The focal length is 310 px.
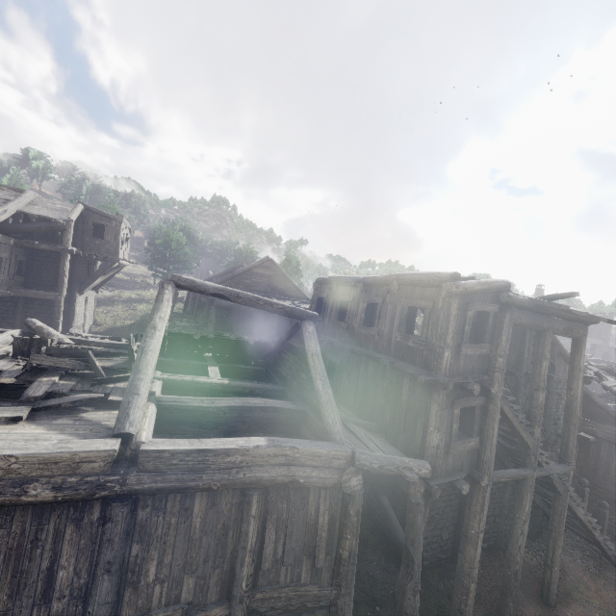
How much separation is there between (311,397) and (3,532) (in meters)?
6.59

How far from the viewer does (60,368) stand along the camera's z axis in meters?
8.02

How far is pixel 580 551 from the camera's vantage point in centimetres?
1416

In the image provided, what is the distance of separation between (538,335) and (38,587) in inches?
542

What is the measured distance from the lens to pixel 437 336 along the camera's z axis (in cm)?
880

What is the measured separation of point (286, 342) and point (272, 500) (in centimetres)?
653

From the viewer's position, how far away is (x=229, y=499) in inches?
236

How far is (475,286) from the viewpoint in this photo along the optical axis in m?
8.87

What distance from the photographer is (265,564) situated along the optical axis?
6.23 m

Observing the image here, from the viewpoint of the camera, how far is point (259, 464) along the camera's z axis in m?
6.20

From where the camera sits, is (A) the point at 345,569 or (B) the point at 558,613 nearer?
(A) the point at 345,569

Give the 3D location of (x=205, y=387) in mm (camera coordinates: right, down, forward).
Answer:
(-3307, 2562, 9938)

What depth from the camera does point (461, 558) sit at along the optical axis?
9305mm

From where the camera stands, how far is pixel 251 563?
20.0 ft

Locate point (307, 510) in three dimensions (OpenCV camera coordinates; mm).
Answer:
(-10, 4373, 6648)

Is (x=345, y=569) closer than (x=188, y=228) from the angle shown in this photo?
Yes

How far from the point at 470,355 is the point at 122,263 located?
2296cm

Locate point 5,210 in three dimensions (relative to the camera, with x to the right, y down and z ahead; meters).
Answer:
(-15.51, -5.01, 15.78)

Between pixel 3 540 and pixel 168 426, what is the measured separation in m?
3.31

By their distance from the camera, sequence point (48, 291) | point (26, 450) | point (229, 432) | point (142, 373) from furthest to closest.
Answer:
1. point (48, 291)
2. point (229, 432)
3. point (142, 373)
4. point (26, 450)

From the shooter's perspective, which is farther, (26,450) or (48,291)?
(48,291)

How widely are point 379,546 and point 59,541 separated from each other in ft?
36.8

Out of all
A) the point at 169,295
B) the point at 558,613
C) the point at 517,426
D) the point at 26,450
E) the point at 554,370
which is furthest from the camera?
the point at 554,370
